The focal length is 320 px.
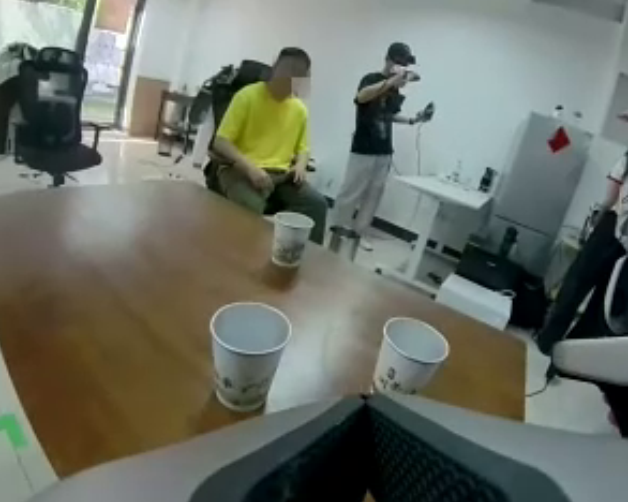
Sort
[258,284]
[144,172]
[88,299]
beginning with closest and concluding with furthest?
[88,299] < [258,284] < [144,172]

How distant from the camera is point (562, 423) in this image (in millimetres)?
1230

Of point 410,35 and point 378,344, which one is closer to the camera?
point 378,344

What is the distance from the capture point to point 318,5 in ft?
11.21

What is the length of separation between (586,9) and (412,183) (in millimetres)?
2533

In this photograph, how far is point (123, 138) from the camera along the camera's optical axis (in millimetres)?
4562

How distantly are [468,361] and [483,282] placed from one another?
175.4 centimetres

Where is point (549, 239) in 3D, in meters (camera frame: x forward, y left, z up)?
(2.090, -1.804, 0.070)

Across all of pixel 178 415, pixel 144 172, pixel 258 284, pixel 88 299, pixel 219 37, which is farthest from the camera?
pixel 219 37

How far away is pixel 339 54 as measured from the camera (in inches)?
132.03

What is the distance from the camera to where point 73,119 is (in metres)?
1.99

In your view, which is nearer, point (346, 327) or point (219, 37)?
point (346, 327)

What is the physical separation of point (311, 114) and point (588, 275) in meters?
3.26

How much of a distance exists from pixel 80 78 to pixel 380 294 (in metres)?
2.58

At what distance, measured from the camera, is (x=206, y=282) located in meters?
0.52

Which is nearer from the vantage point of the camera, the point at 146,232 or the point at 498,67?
the point at 146,232

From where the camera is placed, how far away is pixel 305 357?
411mm

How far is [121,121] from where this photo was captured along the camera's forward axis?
15.532 feet

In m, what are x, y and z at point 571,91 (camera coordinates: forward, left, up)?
(2.136, -2.269, 1.432)

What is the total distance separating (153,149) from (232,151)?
3427mm

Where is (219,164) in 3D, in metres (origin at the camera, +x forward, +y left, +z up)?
(1.738, 0.524, 0.469)

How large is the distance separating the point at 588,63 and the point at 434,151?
1724 mm

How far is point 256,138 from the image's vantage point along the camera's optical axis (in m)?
1.74
